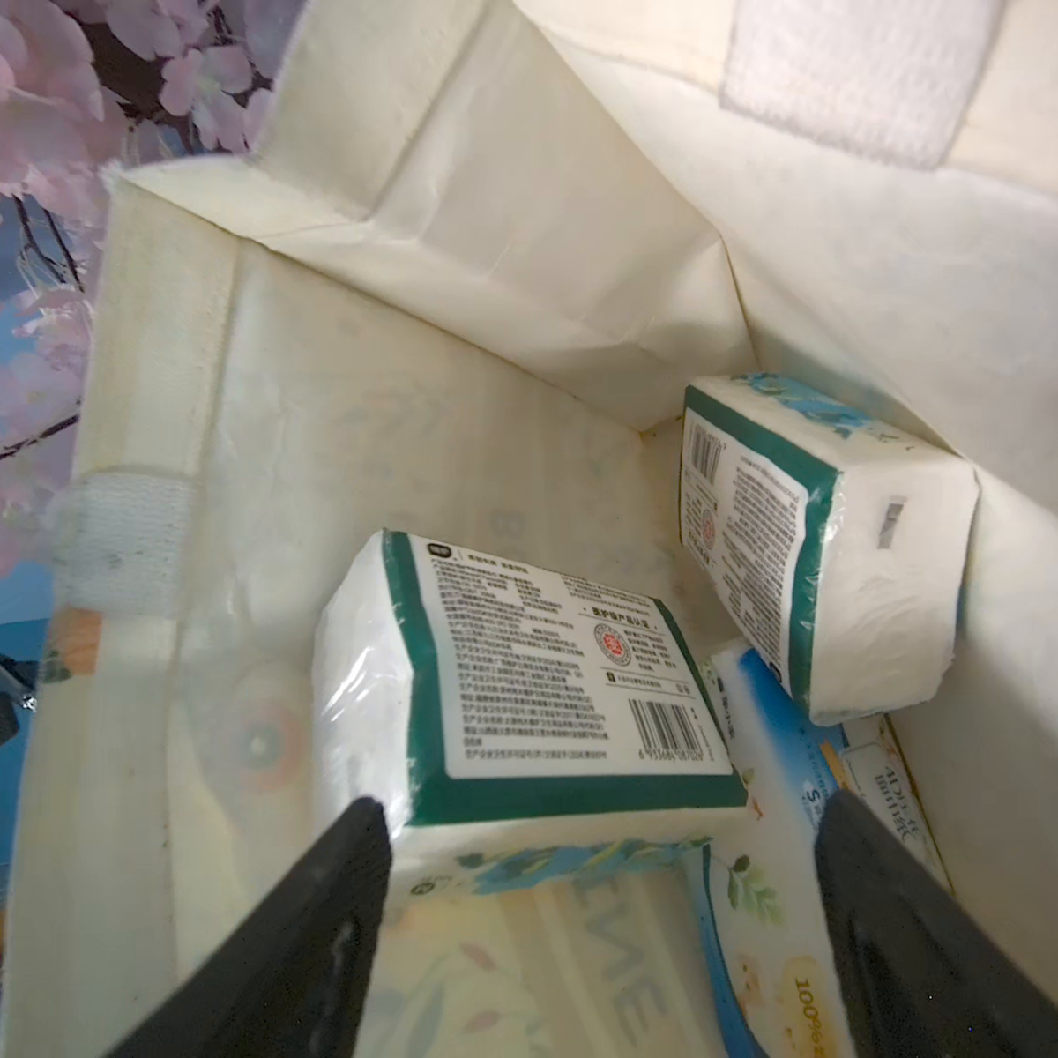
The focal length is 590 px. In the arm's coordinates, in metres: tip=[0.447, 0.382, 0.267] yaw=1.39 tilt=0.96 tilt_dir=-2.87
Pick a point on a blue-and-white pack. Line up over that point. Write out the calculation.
Blue-and-white pack: pixel (777, 823)
Spot straight below the gripper: (799, 800)
Gap right in the picture ≈ -0.009 m
Gap up in the picture ≈ -0.008 m
Picture right, in the arm's axes = (cos(yaw), sin(yaw)) = (cos(1.39), sin(1.39)) = (0.180, 0.984)
Picture up, in the arm's axes = (-sin(yaw), cos(yaw)) = (-0.984, 0.180)
Move = gap right × picture right + gap up × picture up = -0.009 × (0.180, 0.984) + (-0.008) × (-0.984, 0.180) = (0.006, -0.010) m
Goal = tip + move = (0.447, 0.382) + (0.006, -0.010) = (0.453, 0.372) m
Length of the move = √(0.006² + (-0.010)²) = 0.012 m
Already lined up (within 0.02 m)? 0.012 < 0.02, so yes
